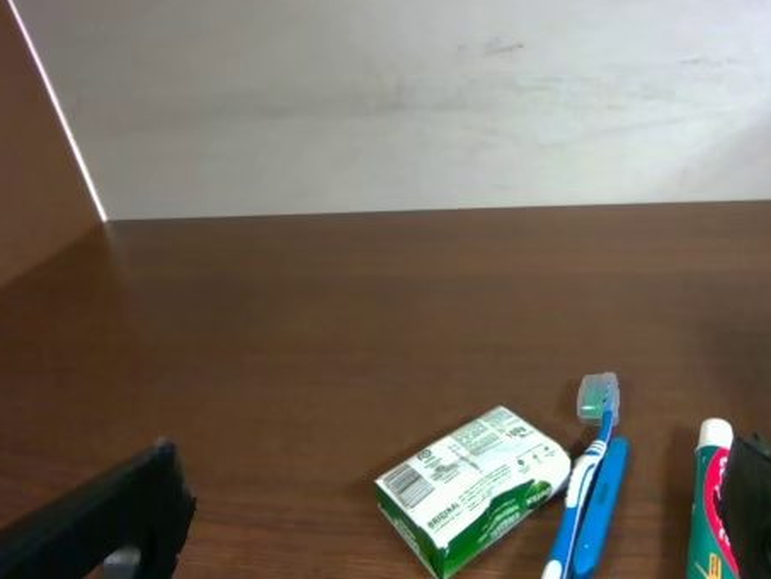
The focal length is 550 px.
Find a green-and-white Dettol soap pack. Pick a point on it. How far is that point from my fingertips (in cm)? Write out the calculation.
Where the fingertips would meet: at (454, 469), depth ~ 9.5 cm
Green-and-white Dettol soap pack: at (463, 491), depth ~ 25.5 cm
Ahead = object depth - fingertip depth = 25.5 - 9.5 = 16.0 cm
Right of the fingertips ~ 0.3 cm
Down from the fingertips ~ 6.7 cm
Distance = sqrt(ahead**2 + right**2 + down**2) = sqrt(16.0**2 + 0.3**2 + 6.7**2) = 17.3 cm
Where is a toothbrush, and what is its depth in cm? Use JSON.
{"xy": [599, 392], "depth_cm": 33.1}
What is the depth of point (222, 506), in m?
0.302
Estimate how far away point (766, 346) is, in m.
0.379
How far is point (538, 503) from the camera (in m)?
0.272
